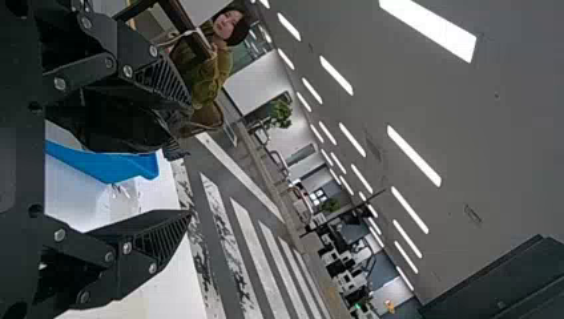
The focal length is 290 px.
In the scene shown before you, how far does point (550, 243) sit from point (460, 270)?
16.572 ft

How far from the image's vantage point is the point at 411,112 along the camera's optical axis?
151.80 inches

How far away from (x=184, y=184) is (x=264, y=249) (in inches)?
70.24

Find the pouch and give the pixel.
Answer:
(113, 126)

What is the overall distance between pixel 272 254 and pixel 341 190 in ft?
12.223

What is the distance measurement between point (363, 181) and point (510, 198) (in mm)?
4874

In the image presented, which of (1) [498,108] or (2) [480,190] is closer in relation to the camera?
(1) [498,108]

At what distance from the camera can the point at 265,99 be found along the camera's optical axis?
6.853 m

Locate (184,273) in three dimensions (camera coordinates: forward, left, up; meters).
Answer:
(0.534, 0.190, -0.214)

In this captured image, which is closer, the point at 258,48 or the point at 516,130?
the point at 516,130

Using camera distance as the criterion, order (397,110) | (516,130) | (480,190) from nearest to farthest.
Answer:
(516,130)
(480,190)
(397,110)

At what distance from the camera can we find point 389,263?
8967 mm

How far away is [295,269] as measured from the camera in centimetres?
523.9

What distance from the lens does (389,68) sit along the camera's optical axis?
12.285ft

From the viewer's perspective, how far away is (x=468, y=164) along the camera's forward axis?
329.6 centimetres

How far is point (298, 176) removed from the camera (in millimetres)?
7207

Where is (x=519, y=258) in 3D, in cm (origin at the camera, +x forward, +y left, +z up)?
(135.6, -110.2, -47.6)

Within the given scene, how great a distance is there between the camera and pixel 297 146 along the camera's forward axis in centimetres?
724.3
